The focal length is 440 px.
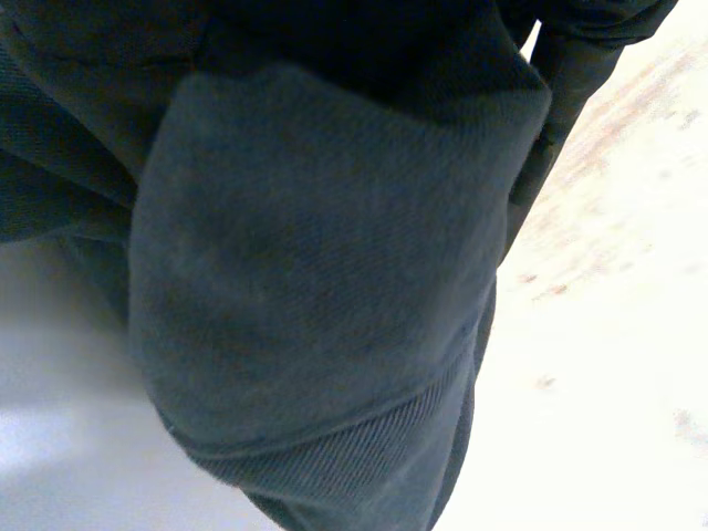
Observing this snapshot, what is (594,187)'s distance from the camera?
569 mm

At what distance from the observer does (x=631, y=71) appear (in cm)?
57.3

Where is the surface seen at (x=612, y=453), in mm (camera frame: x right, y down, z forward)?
(308, 225, 508)

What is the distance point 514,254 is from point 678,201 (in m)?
0.198

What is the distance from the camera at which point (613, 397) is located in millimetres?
517

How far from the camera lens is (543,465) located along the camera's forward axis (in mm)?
537

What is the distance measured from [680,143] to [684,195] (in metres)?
0.067

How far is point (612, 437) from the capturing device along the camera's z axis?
1.675 ft

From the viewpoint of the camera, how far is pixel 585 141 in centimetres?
58.4

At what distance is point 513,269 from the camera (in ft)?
1.958

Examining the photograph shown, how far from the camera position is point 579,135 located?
0.590 m

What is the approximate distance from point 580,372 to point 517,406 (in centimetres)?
8.9

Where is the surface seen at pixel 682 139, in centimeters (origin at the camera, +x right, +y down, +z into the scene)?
(41.0, -15.1, 53.3)

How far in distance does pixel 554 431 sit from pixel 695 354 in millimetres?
180

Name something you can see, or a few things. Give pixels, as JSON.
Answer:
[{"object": "garment", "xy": [309, 278]}]
